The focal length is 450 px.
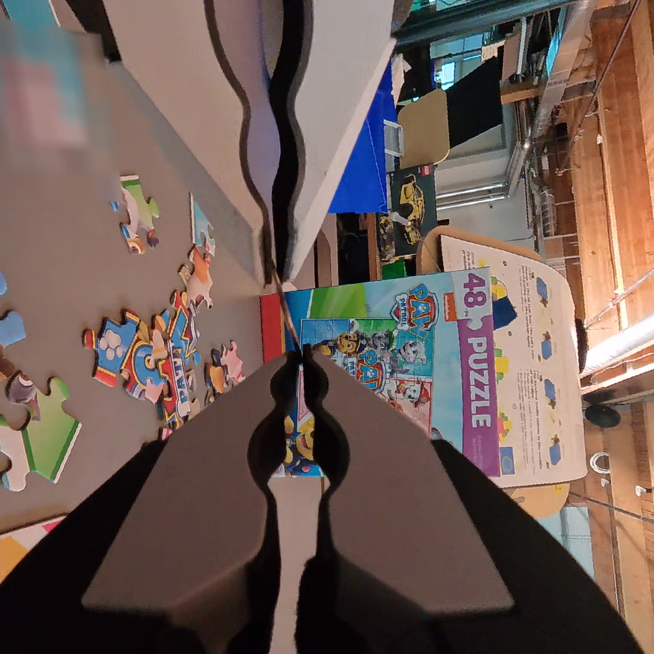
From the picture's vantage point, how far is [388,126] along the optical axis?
2.333 m

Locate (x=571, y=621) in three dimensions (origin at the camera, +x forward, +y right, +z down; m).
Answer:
(0.059, 0.034, 0.041)

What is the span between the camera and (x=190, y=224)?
1.095 ft

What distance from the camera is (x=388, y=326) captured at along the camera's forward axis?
0.419m

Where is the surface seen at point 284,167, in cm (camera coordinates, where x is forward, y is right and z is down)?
(12.6, -1.2, -4.0)

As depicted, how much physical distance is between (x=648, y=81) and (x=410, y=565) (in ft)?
22.262

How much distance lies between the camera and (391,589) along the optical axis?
6.1 centimetres

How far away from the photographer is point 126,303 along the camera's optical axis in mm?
249

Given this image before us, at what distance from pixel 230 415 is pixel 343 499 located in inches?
1.36

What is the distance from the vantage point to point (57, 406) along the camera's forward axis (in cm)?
18.8

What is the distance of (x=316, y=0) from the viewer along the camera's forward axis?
0.102 metres

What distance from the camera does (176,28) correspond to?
9.6 cm

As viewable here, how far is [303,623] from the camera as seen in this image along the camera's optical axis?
1.233 ft

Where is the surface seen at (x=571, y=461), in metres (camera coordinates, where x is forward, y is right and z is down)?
(0.590, 0.317, 0.181)
